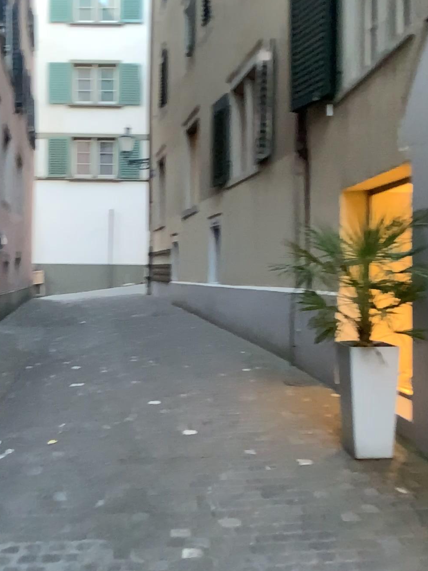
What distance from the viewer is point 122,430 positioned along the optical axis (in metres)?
4.84

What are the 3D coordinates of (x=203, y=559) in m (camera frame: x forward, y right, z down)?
(3.01, -0.05, 1.18)

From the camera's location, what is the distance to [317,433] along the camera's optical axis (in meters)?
4.89

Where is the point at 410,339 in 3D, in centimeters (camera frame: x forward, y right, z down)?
(459, 129, 35)

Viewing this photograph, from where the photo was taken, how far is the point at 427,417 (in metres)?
4.46

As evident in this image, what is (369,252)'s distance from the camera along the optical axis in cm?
428

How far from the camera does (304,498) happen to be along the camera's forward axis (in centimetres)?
374

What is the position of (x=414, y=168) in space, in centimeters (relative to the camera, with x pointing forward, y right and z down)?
(450, 130, -76)

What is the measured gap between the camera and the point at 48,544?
3126 millimetres

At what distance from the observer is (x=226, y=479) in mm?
3998

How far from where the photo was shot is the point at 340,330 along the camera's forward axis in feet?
14.7

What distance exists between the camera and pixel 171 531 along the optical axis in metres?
3.30
